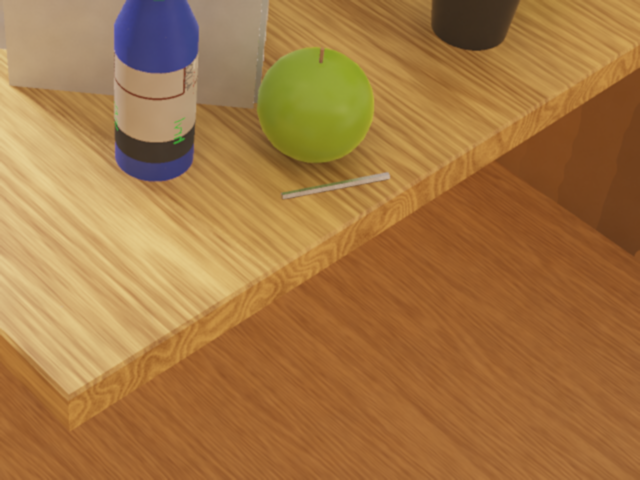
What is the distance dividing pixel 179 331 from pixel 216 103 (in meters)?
0.196

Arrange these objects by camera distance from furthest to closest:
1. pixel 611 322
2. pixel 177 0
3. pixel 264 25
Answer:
pixel 611 322
pixel 264 25
pixel 177 0

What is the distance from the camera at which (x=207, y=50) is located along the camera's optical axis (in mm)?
882

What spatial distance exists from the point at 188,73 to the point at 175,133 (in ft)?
0.138

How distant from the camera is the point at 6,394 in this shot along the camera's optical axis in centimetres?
177.5

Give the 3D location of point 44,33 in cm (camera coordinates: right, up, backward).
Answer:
(-17.2, 12.9, -87.7)

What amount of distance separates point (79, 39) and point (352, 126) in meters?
0.183

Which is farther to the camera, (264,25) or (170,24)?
(264,25)

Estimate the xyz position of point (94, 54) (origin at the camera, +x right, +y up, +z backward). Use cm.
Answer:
(-14.3, 11.8, -88.7)

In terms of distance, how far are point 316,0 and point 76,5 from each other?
0.209 m

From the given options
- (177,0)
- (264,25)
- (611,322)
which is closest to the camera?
(177,0)

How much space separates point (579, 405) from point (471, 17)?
0.998m

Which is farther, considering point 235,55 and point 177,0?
point 235,55

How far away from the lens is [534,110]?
3.101 feet

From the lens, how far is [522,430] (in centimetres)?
181.4

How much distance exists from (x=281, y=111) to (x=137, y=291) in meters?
0.142

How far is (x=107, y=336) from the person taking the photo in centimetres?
76.4

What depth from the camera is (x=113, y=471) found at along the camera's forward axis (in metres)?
1.707

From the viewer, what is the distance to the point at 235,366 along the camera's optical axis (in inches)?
72.59

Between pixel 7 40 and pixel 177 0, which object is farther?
pixel 7 40

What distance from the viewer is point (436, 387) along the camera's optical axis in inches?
72.90

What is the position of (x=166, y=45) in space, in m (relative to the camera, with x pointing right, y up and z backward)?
(-0.086, 0.109, -0.787)

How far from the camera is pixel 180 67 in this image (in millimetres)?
801
